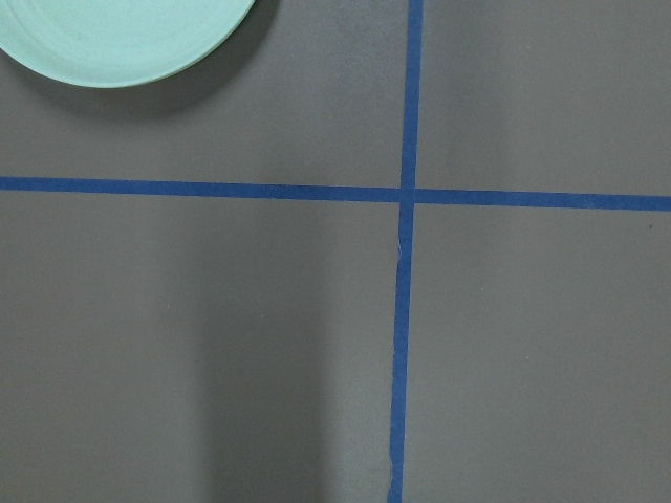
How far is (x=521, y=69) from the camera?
33.5 cm

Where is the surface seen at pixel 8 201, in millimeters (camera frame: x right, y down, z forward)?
(-244, -36, 360)

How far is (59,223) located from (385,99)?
256mm

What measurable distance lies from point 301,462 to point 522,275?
207 mm

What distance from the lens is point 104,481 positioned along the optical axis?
0.36 metres

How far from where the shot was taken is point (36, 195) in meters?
0.36

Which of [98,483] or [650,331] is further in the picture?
[98,483]

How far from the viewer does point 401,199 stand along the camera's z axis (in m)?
0.34

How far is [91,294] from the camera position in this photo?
14.07 inches

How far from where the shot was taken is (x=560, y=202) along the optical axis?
33.5cm

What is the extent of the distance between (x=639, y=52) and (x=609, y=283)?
16.0 centimetres

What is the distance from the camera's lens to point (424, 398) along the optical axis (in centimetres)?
34.3

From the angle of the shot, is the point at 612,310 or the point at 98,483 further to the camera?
the point at 98,483

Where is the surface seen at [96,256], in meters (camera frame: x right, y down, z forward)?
(-0.176, 0.005, 0.357)

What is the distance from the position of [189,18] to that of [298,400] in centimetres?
28.4

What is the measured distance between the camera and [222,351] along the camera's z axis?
352mm

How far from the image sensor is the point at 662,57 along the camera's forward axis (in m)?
0.33

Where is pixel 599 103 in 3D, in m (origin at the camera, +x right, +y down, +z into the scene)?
(0.181, -0.101, 0.332)

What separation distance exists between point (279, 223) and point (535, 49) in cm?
21.6

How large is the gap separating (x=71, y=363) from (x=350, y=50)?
30.6 centimetres
